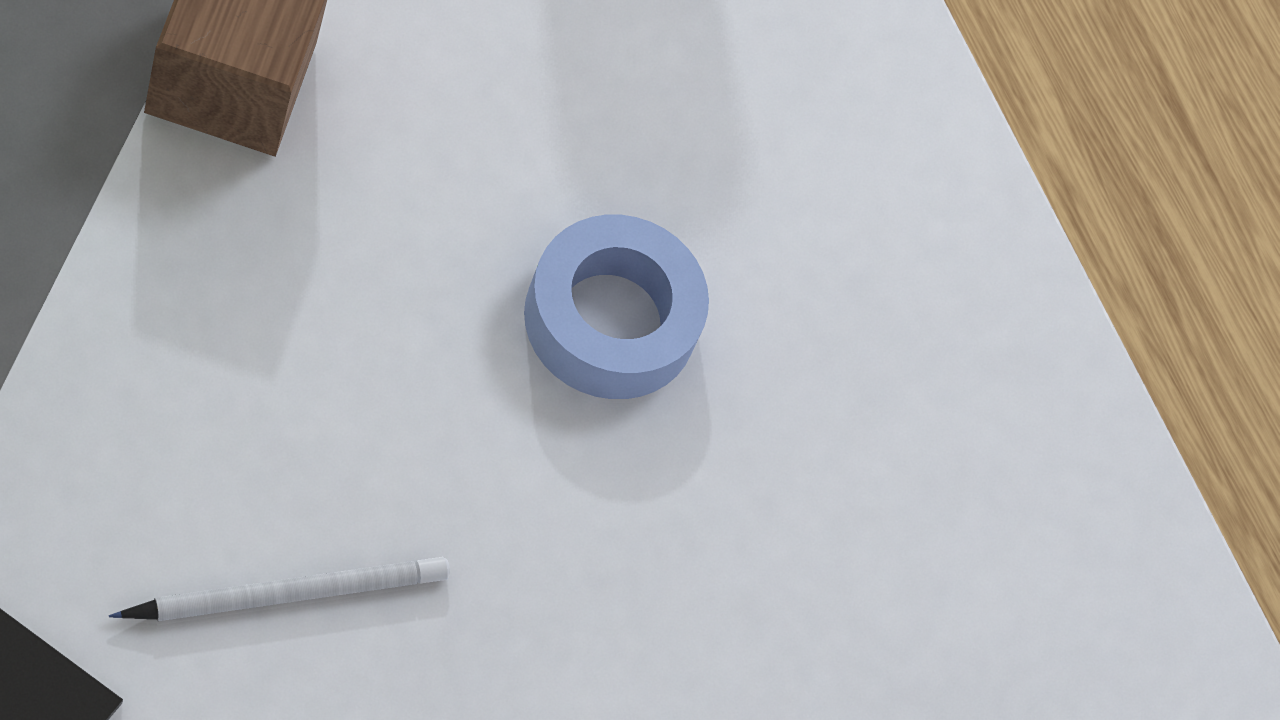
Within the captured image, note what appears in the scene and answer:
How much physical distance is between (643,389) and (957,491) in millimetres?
104

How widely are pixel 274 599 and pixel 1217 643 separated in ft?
0.971

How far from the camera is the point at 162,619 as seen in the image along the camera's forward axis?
1.200 meters

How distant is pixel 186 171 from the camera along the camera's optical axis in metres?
1.271

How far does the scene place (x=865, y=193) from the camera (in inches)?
51.84

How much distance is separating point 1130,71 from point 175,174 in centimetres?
105.5

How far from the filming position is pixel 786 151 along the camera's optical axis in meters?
1.318

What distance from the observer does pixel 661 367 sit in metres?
1.253

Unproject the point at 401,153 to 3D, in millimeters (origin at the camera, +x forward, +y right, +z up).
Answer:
(1289, -76, 65)

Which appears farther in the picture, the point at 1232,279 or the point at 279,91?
the point at 1232,279

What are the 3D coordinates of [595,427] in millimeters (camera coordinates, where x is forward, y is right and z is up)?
(1260, -14, -21)

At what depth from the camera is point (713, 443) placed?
126.6 centimetres

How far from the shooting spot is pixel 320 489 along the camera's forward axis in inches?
48.54

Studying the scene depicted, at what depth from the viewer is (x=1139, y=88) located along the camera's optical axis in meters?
2.232

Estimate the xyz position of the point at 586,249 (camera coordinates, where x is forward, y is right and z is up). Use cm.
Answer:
(126.5, -1.7, 3.4)

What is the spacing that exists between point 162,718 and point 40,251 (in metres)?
0.156

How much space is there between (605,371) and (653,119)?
0.104m

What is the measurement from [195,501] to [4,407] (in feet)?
0.210

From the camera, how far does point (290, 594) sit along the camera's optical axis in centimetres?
120.9
